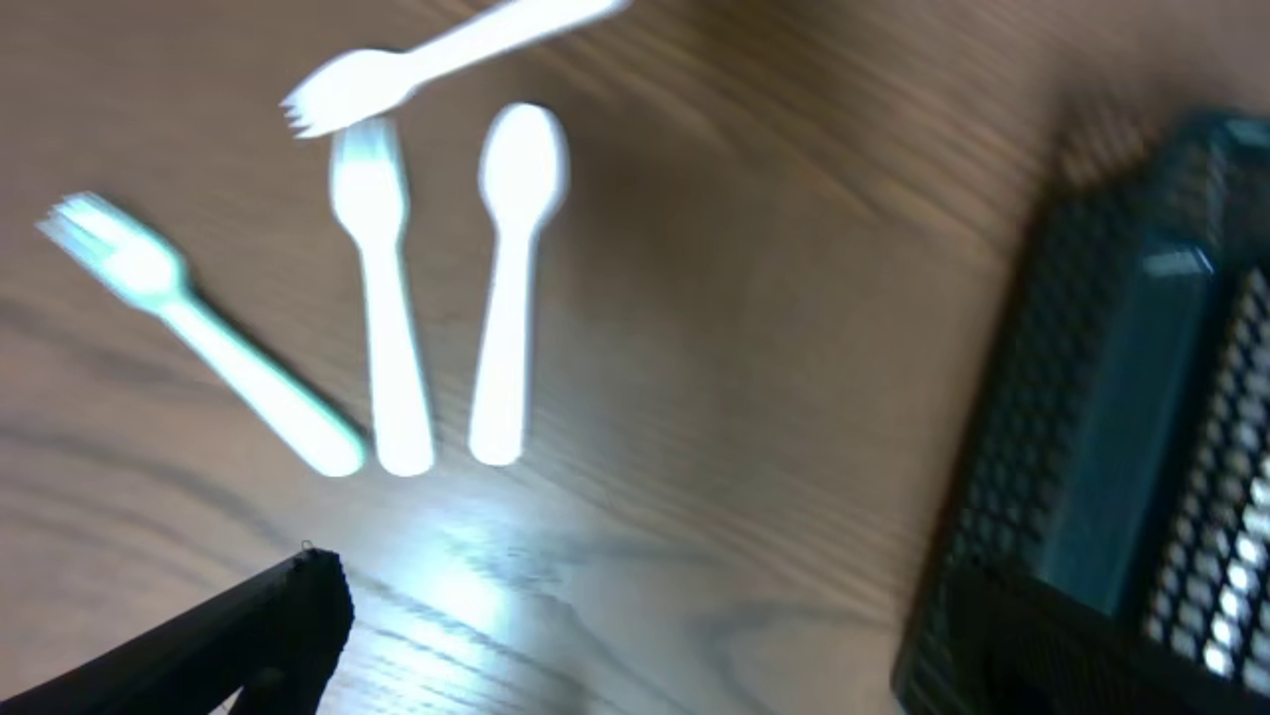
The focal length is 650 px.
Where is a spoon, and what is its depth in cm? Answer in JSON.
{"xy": [510, 281], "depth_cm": 29.8}
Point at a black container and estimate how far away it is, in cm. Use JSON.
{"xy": [1142, 420], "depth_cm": 32.4}
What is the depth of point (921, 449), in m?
0.318
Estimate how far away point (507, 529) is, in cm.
30.1
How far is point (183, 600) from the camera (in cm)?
28.9
